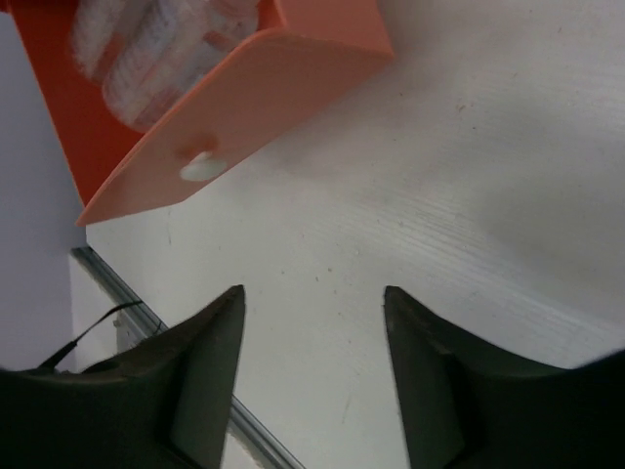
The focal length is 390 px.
Along the camera's viewing axis, the small white knob near (200, 166) is 16.8 centimetres out.
Of the surface at (21, 271) and the surface at (123, 310), the one farther from the camera is the surface at (21, 271).
The surface at (236, 296) and the small white knob near (200, 166) are 6.5 centimetres apart.
